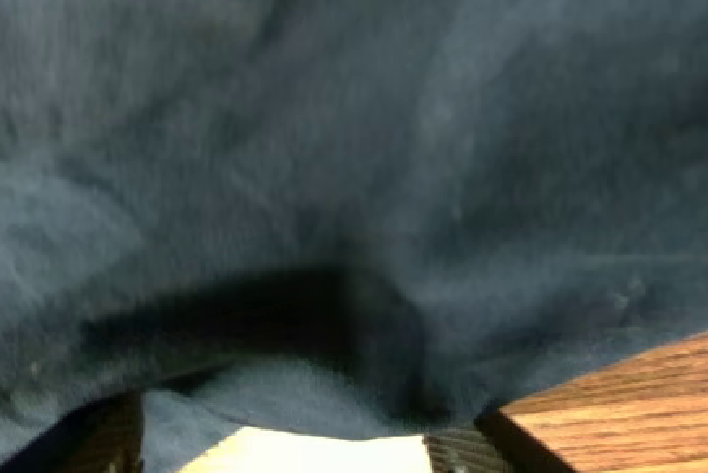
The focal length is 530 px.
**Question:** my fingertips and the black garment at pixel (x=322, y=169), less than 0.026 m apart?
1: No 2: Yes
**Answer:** 1

